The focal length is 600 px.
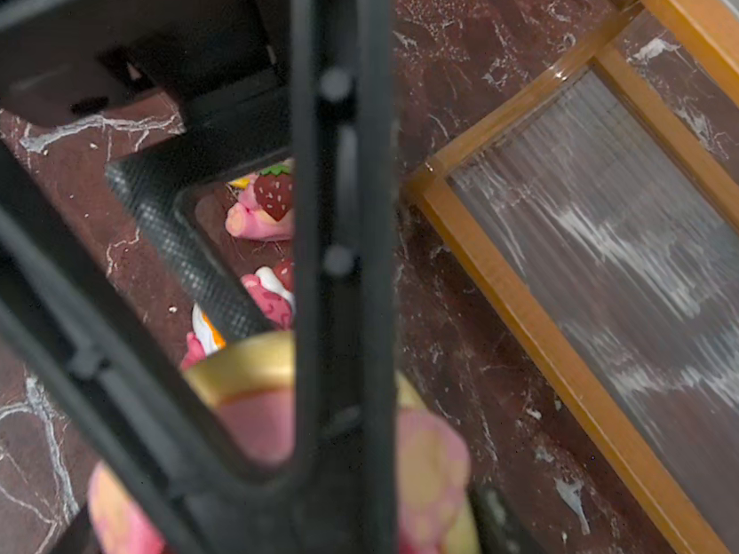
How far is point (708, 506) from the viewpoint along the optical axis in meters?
0.36

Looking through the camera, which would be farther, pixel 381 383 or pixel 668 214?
pixel 668 214

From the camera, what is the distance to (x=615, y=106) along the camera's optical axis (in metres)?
0.41

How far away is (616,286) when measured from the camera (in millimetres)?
375

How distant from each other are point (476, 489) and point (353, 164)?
0.06 metres

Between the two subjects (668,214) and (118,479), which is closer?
(118,479)

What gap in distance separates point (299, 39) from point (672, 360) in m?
0.37

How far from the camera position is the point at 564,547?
1.062 feet

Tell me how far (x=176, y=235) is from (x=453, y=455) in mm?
80

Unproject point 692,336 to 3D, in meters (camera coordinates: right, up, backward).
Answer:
(0.183, -0.028, -0.383)

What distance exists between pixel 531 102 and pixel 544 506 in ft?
0.63

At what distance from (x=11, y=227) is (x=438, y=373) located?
284mm

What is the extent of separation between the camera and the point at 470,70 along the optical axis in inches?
15.20

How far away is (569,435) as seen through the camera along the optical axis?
34.1cm

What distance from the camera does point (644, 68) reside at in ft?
1.44

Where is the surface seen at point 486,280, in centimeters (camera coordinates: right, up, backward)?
(5.7, 0.0, -31.8)

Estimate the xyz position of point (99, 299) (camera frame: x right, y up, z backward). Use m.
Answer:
(-0.027, -0.002, -0.058)

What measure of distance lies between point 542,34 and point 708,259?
0.17 meters

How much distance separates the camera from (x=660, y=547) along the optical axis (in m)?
0.34

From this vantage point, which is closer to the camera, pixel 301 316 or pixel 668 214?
pixel 301 316

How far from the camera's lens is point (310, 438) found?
60 millimetres
